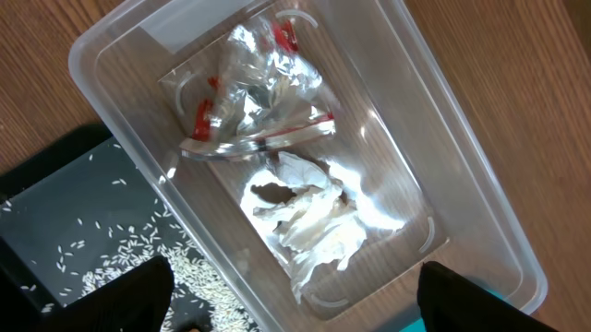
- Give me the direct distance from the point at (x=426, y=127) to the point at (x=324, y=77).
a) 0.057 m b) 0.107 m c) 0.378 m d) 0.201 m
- b
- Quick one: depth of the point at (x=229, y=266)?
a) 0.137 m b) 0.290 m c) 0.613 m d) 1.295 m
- b
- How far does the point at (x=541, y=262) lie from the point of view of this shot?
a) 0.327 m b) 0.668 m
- a
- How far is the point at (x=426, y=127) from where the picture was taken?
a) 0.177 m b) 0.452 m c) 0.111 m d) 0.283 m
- d
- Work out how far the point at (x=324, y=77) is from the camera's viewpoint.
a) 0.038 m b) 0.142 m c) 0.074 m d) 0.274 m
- d
